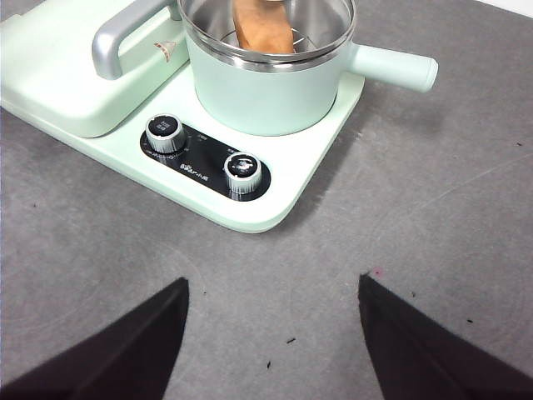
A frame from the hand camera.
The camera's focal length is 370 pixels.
Q: Were the photo reflected across its horizontal midline, where would the lid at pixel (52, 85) end up, left or right? Format: JSON
A: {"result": "left"}
Q: If you push the lid sideways from its right side, as seen from the camera, does it move toward the gripper or away from the gripper? Format: JSON
A: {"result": "away from the gripper"}
